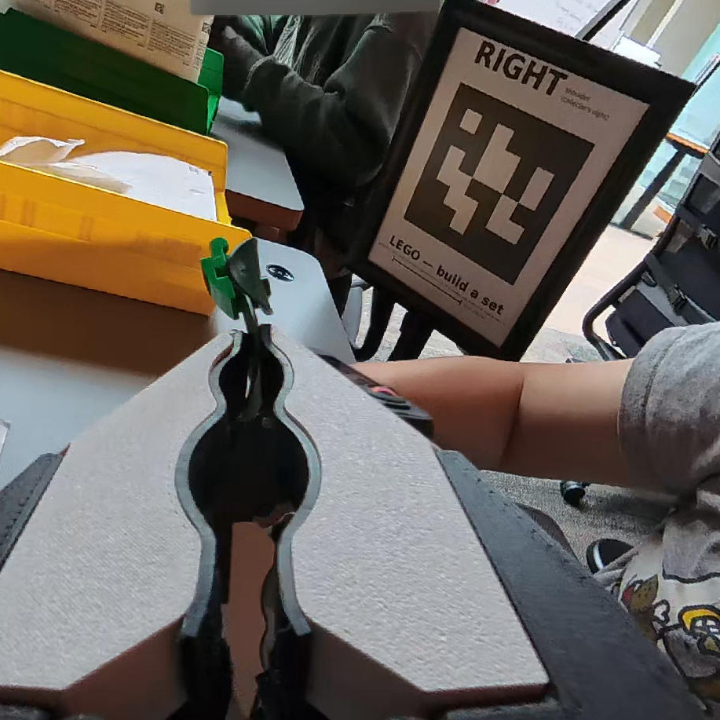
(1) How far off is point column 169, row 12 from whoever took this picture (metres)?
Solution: 0.723 m
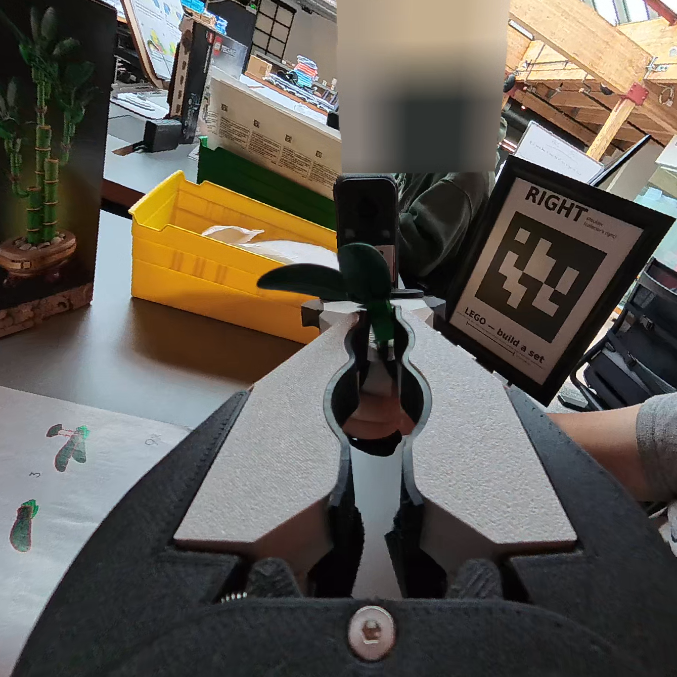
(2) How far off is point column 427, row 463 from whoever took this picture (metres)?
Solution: 0.075 m
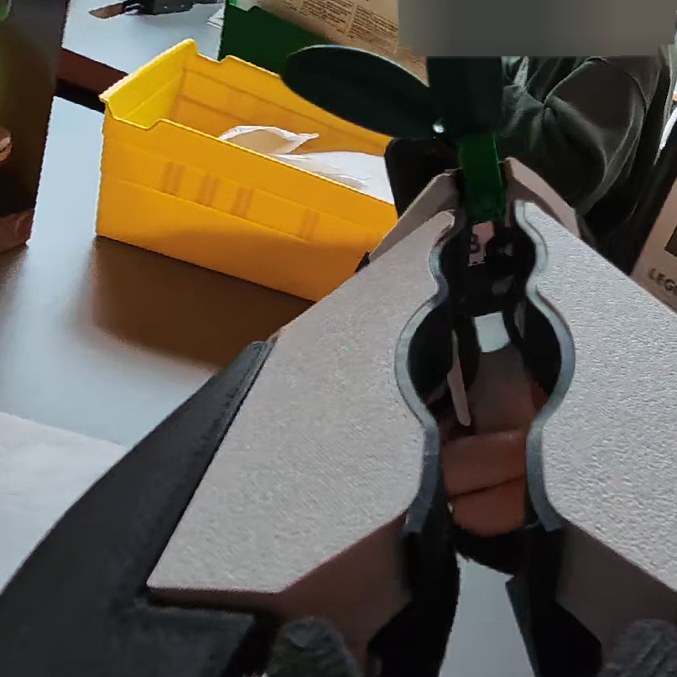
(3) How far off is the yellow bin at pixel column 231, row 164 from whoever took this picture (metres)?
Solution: 0.468 m
